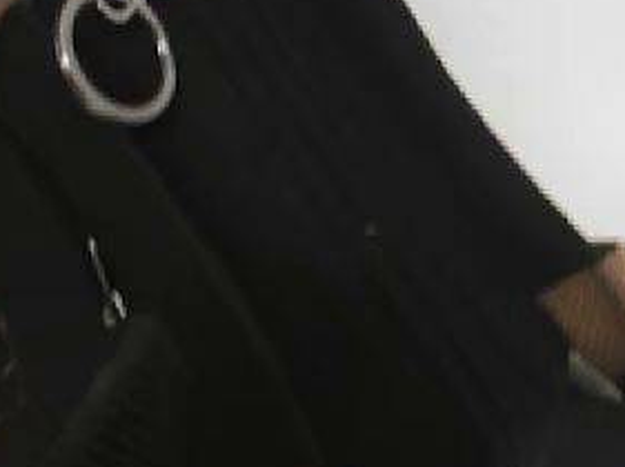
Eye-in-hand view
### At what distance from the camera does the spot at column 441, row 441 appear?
The depth is 19.8 centimetres.

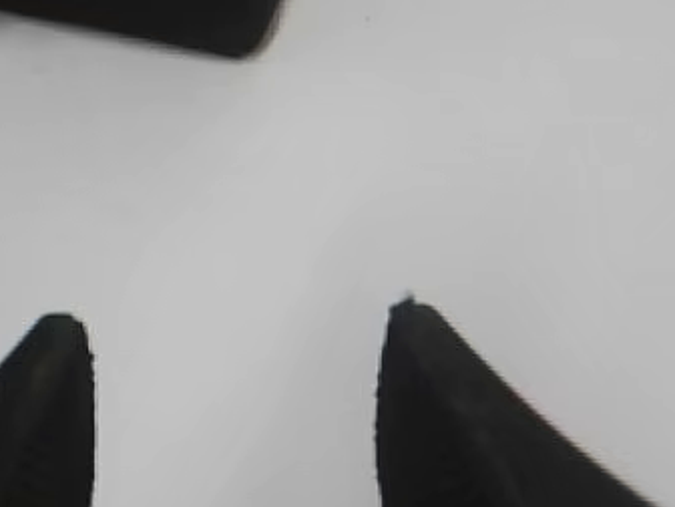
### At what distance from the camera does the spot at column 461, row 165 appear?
The depth is 42.0 centimetres.

